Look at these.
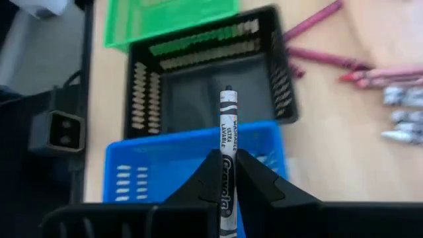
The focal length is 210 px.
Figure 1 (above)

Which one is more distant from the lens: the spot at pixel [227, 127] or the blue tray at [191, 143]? The blue tray at [191, 143].
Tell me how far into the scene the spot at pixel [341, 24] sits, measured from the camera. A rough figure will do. 9 in.
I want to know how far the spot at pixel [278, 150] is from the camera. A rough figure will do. 6 in.
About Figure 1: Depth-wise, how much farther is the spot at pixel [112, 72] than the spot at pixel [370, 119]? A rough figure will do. 4 in.
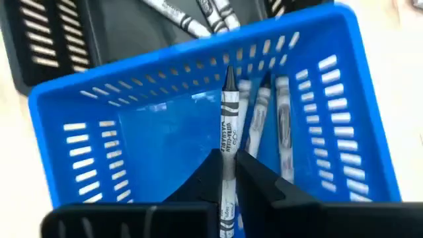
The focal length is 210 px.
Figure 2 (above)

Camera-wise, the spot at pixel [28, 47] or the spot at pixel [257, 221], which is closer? The spot at pixel [257, 221].
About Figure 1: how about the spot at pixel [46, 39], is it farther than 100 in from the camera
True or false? False.
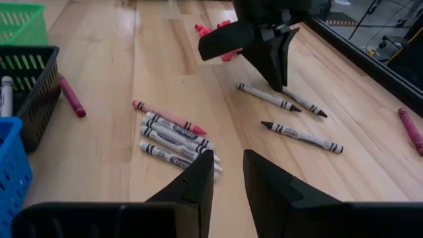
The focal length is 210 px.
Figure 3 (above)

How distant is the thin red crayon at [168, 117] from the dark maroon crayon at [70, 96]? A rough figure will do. 4 in.
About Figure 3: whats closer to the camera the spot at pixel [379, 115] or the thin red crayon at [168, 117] The thin red crayon at [168, 117].
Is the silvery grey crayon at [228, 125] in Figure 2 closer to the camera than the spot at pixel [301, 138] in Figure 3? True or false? True.
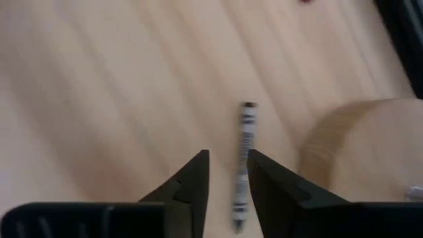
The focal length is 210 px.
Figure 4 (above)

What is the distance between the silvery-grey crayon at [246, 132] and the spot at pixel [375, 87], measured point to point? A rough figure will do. 5 in.
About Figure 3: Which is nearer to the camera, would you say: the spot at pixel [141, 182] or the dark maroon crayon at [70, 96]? The spot at pixel [141, 182].
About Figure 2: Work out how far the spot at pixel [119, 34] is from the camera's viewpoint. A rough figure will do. 6 in.
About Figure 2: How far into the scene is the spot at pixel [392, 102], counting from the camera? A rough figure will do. 6 in.
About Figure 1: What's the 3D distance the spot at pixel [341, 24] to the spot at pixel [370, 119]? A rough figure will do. 4 in.
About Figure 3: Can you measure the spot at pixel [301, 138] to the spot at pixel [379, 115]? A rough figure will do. 6 in.
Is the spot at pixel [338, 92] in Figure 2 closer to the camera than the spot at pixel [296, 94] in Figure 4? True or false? True.
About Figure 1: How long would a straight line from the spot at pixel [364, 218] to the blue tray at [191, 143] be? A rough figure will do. 6 in.
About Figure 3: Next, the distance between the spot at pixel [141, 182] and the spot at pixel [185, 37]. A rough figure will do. 11 in.
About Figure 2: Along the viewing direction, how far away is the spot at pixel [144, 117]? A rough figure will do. 6 in.
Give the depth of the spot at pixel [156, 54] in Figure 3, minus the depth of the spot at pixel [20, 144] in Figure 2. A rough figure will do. 7 in.
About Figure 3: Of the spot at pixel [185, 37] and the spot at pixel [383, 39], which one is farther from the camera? The spot at pixel [383, 39].
